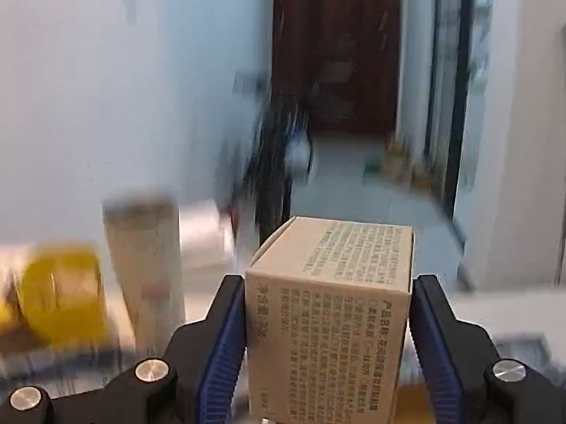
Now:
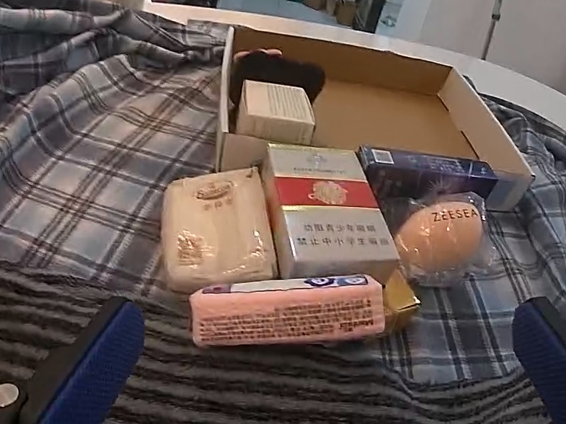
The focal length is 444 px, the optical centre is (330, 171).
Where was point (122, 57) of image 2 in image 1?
hidden
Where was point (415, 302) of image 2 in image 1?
out of view
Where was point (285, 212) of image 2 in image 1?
out of view
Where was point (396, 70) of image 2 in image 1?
hidden
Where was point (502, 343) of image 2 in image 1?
out of view
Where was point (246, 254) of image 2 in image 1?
out of view
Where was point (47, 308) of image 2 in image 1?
out of view
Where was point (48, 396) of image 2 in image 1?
on the gripper
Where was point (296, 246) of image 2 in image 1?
out of view
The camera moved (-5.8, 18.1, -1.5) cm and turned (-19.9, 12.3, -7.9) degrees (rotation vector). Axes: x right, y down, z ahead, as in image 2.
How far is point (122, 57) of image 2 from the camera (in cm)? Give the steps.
In image 1: hidden, so can't triangulate
Depth ≈ 36.4 cm
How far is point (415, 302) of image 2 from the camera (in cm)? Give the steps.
In image 1: out of view, so can't triangulate
Depth ≈ 22.3 cm
